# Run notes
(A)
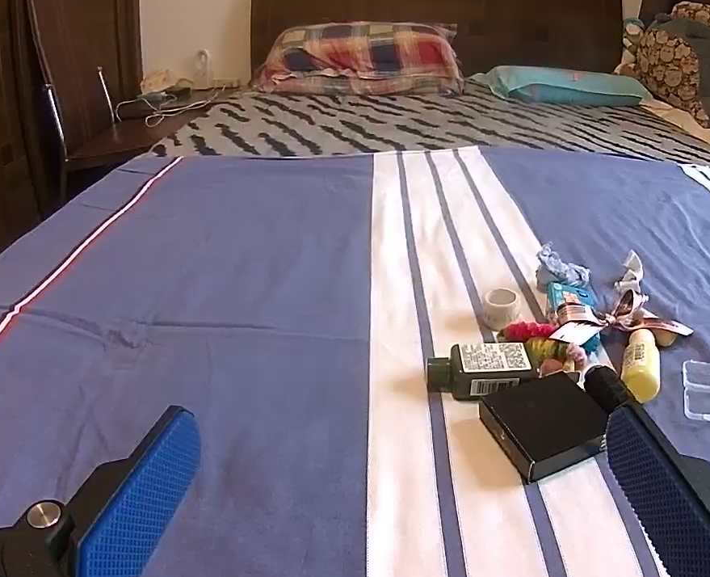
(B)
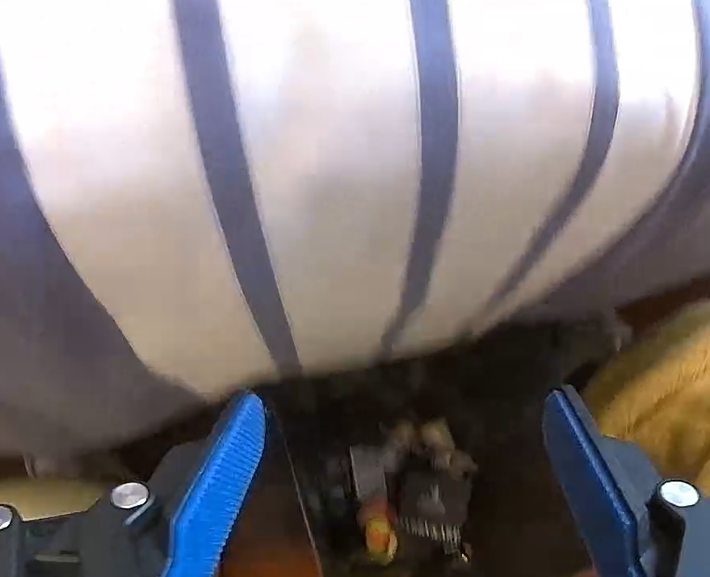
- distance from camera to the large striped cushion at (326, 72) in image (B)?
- Looks like 4.0 inches.
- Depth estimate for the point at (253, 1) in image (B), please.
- Around 3.6 inches.
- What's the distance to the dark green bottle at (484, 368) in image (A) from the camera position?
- 13.4 inches, roughly.
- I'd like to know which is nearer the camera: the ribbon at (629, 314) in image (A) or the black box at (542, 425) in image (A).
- Looks like the black box.
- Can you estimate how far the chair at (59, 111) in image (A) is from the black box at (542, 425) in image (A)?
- It comes to 61.1 inches.
